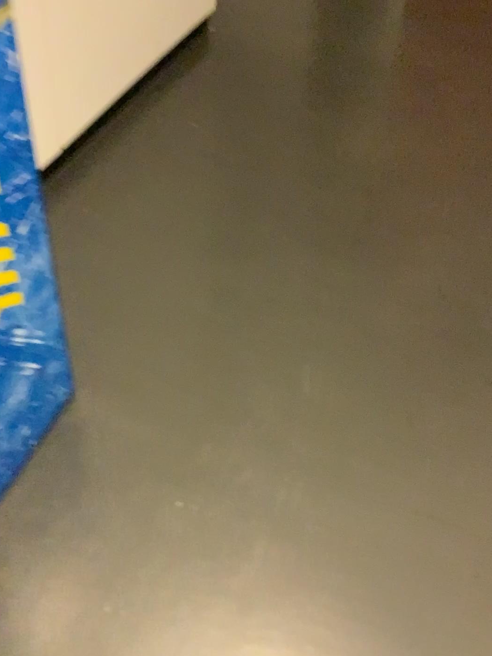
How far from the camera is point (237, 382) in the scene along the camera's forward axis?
1777 mm

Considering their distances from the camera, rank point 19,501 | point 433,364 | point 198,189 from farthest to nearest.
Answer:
point 198,189 → point 433,364 → point 19,501

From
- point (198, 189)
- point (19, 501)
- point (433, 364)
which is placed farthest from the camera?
point (198, 189)

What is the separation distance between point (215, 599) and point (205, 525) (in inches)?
6.2

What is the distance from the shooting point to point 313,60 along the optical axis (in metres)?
3.09

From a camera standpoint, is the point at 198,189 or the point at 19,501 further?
the point at 198,189

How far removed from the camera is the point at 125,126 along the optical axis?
8.62 ft

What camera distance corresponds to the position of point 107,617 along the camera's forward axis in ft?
4.41

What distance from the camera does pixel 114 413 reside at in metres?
1.68

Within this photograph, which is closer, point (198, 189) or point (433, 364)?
point (433, 364)

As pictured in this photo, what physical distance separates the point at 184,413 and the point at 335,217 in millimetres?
904

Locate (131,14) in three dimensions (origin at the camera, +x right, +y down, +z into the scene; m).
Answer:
(-0.38, -1.04, 2.51)

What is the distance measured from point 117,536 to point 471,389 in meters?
0.91

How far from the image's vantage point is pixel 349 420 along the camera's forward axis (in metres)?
1.71

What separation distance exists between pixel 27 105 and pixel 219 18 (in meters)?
1.55

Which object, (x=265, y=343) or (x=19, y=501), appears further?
(x=265, y=343)

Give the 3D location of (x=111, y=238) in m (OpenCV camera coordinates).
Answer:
(-0.39, -0.26, 2.15)

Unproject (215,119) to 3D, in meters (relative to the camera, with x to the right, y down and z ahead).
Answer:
(-0.11, -0.75, 2.69)

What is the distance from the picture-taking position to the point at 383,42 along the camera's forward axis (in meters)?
3.25

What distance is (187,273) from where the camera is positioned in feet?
6.75

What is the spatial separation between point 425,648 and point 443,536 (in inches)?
9.5

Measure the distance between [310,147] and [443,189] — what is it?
475mm

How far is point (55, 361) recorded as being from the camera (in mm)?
1578
